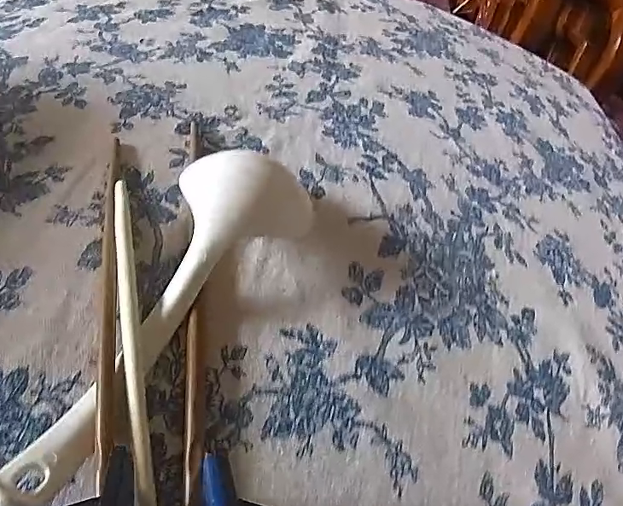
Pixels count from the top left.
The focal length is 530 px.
Question: I'd like the distance from the camera to the point at x=488, y=391. Round it.
Answer: 19cm.

Question: what depth is the white soup spoon @ x=231, y=213 at
Round it.
Answer: 18cm.

Question: How much distance separates the camera from the point at x=194, y=432? Round it.
Answer: 14cm.

Question: Would the point at x=407, y=96 be more than 20cm from the camera in this shot?
Answer: Yes.

